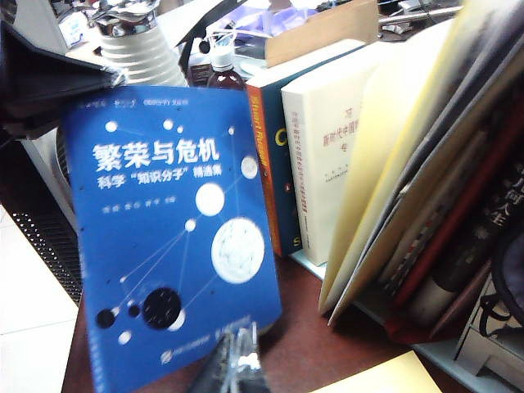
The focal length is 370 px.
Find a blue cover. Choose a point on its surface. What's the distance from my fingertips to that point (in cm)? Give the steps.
Where the fingertips would meet: pixel (231, 340), depth ≈ 9.6 cm
Blue cover: pixel (177, 255), depth ≈ 29.8 cm
Forward = object depth - fingertip depth = 29.8 - 9.6 = 20.2 cm
Right of the fingertips ≈ -6.3 cm
Down from the fingertips ≈ 1.1 cm
Total distance = √(forward² + right² + down²) = √(20.2² + (-6.3)² + 1.1²) = 21.2 cm
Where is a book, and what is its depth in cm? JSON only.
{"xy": [264, 86], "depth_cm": 30.8}
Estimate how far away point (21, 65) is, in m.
0.25
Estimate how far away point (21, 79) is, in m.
0.25
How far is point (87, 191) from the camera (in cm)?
26.6
